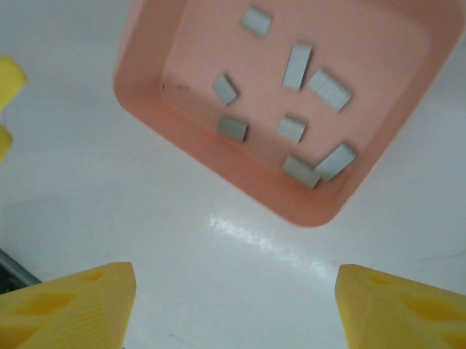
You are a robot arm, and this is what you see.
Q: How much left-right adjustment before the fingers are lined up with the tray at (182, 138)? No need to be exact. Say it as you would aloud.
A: thirty-eight millimetres left
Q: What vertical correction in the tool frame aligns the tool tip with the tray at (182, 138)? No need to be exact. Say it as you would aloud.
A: three millimetres up
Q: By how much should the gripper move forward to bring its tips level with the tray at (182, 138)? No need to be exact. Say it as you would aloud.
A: one hundred twenty-seven millimetres
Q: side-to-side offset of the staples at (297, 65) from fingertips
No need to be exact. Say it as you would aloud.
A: forty millimetres right
